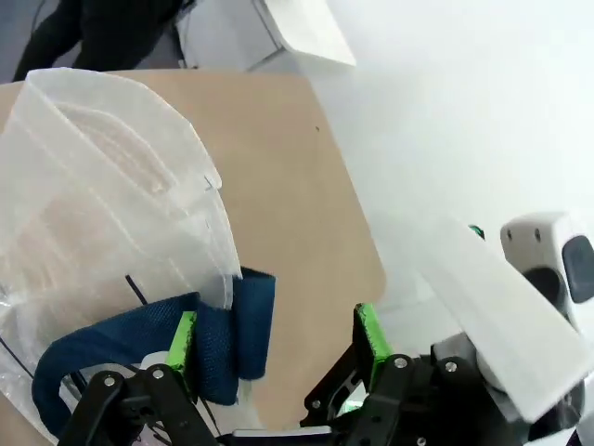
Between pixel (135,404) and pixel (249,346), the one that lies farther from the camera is pixel (249,346).
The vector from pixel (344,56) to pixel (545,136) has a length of 80.8 cm.
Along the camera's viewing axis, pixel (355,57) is 121.0 cm out.
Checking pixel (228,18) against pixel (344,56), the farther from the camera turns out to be pixel (228,18).
